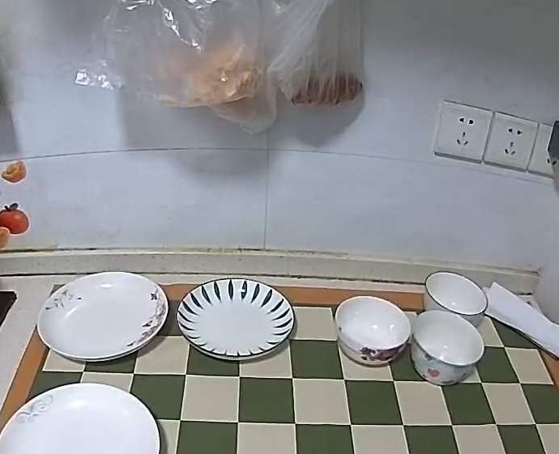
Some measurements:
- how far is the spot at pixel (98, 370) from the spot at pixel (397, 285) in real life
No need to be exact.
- Best guess: 54 cm.
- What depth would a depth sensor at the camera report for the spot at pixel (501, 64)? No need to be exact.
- 70 cm from the camera.
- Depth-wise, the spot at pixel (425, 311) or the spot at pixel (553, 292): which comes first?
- That's the spot at pixel (425, 311).
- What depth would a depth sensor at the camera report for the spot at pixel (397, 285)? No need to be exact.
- Roughly 90 cm.
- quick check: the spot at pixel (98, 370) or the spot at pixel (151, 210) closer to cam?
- It's the spot at pixel (98, 370).
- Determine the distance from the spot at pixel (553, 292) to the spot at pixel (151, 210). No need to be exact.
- Looks like 78 cm.
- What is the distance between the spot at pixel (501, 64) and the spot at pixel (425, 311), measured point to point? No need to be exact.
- My estimate is 41 cm.
